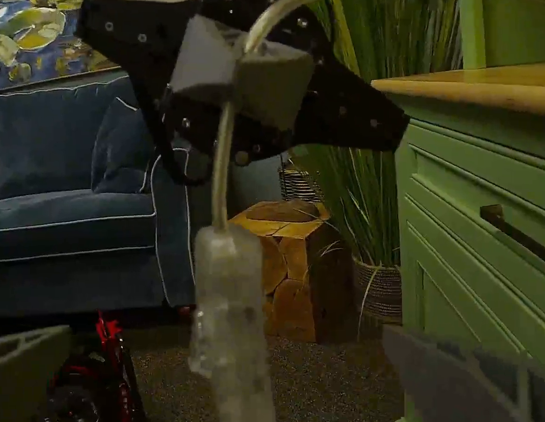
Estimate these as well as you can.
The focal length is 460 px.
Out of point (38, 248) and point (46, 81), which one is the farther away?
Answer:
point (46, 81)
point (59, 306) or point (432, 28) nearer to camera
Answer:
point (432, 28)
Measure how far point (38, 248) and point (432, 28) are from each other.
Answer:
4 ft
